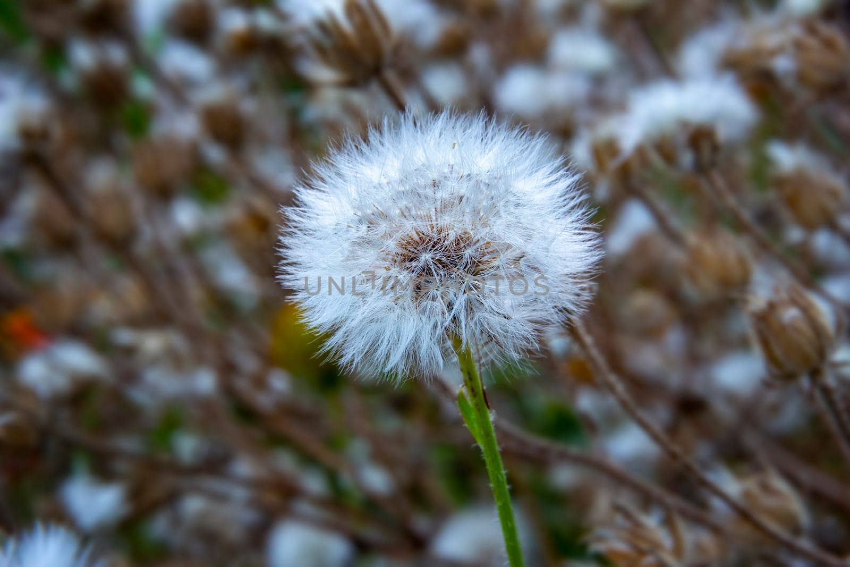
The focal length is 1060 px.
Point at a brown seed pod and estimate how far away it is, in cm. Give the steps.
Position in the image: (791, 332)
Edge pixels: (777, 290), (807, 373)
Size in pixels = √((807 − 777)² + (373 − 290)²) = 88 px
Real size ≈ 1.4 cm
Depth = focal length × real size ÷ size in pixels = 1060 × 1.4 ÷ 88 = 16.9 cm
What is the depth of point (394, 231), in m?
0.149
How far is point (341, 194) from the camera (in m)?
0.152
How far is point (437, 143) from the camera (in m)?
0.154
